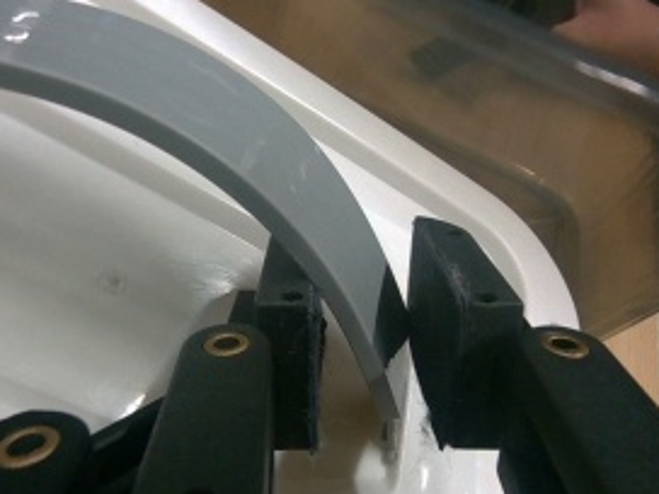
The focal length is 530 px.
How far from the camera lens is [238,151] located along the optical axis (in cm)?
7.3

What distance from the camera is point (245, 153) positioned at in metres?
0.074

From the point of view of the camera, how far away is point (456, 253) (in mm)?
88

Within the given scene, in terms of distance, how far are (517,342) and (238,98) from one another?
54 millimetres

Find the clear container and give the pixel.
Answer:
[580, 161]

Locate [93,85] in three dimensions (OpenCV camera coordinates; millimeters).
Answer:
(-30, -20, 65)

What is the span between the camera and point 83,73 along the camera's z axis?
0.215 feet

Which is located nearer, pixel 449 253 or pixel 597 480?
pixel 597 480

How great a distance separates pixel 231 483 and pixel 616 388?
0.045 m

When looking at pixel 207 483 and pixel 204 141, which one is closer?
pixel 207 483

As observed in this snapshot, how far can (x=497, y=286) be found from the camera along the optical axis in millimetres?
78

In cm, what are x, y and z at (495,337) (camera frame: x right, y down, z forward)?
(2.3, 1.3, 7.5)

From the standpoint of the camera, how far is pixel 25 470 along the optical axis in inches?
1.96

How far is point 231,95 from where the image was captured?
0.262 ft

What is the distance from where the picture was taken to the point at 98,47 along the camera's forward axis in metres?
0.070

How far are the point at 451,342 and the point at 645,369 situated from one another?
232 mm
